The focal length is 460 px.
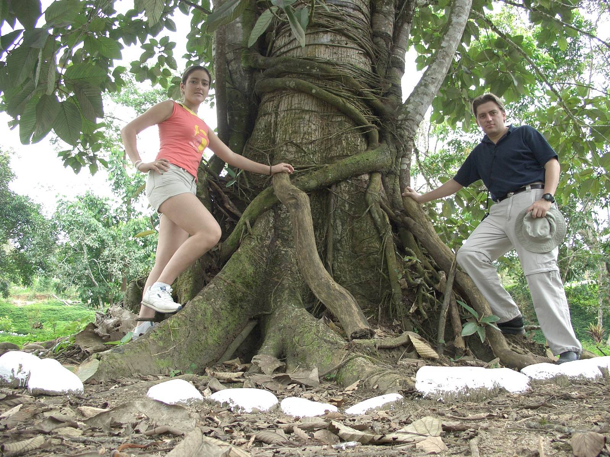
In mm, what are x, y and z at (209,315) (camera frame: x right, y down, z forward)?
(-544, 498, 2639)

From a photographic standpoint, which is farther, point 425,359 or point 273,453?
point 425,359

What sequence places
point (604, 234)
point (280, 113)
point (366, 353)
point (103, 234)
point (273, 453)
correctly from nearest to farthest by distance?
point (273, 453) → point (366, 353) → point (280, 113) → point (604, 234) → point (103, 234)

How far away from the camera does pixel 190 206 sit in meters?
2.53

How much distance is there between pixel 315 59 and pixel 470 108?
2.21 meters

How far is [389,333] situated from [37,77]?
2173mm

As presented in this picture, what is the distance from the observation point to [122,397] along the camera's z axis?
178 cm

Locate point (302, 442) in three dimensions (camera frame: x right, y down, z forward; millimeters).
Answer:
(-8, 612, 1325)

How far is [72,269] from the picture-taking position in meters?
13.5

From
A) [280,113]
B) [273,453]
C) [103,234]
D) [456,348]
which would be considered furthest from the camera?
[103,234]

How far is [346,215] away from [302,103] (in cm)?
88

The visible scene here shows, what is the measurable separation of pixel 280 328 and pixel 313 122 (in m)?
1.50

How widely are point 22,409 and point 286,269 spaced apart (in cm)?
168

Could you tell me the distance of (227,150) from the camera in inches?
119

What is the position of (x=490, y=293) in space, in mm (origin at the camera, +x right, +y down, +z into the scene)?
(1109, 389, 2771)

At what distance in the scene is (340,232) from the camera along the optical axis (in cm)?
314

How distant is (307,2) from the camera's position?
2.84 meters

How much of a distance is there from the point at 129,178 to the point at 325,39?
11.7 metres

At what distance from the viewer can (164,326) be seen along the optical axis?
8.09ft

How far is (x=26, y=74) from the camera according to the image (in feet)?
5.04

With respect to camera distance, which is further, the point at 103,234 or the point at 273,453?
the point at 103,234

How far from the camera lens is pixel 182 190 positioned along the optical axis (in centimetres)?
255

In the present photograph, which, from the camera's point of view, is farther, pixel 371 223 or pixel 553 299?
pixel 371 223
